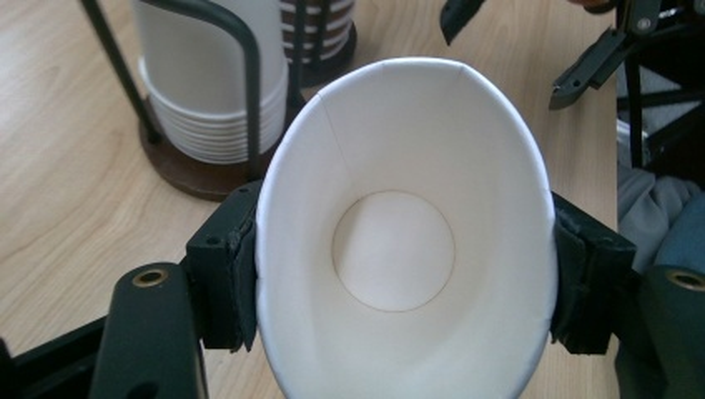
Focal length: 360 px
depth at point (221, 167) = 0.21 m.
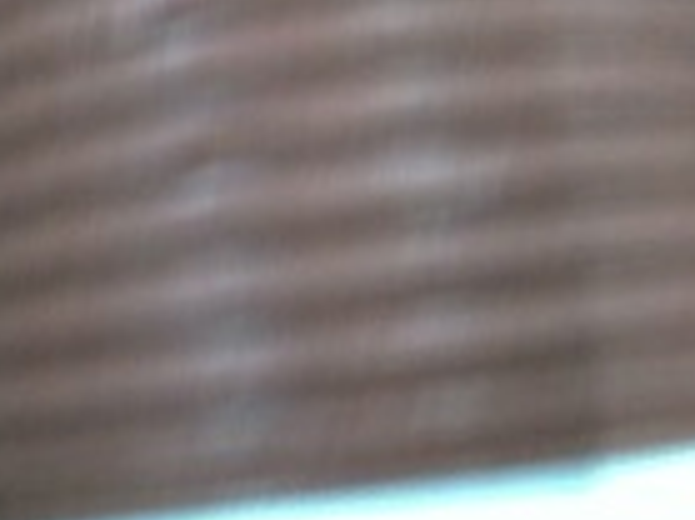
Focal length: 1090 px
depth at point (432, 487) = 0.07 m.
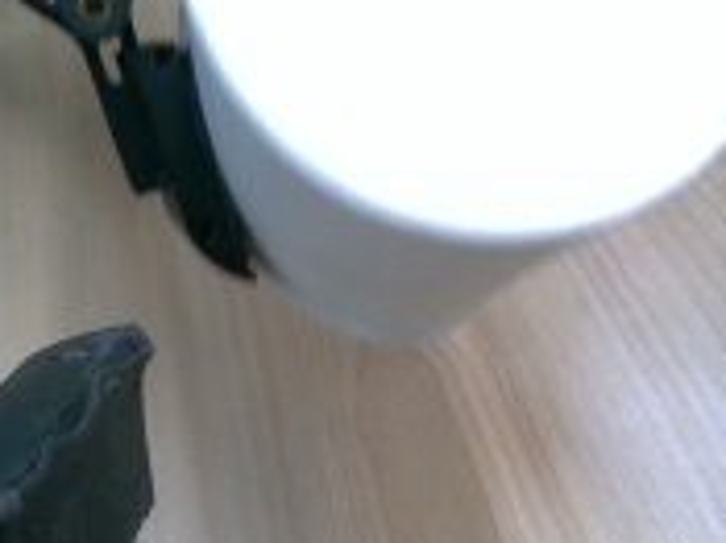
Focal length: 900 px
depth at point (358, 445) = 0.21 m.
